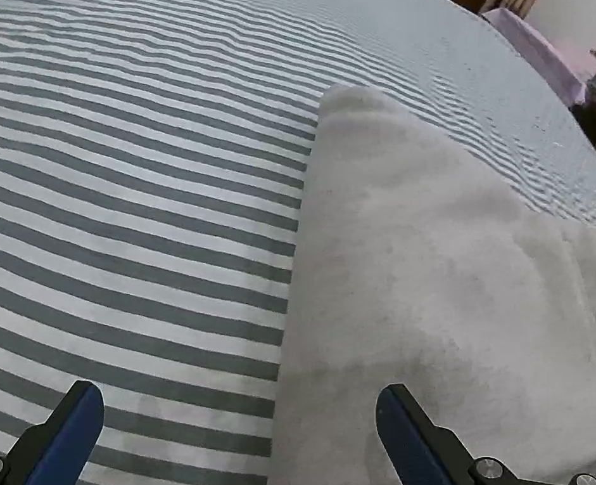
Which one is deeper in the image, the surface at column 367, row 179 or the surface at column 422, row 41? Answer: The surface at column 422, row 41.
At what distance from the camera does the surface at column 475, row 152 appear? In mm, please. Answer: 379 mm.
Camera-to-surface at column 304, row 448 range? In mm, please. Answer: 135 mm.
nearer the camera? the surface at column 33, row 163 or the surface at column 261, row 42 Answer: The surface at column 33, row 163.
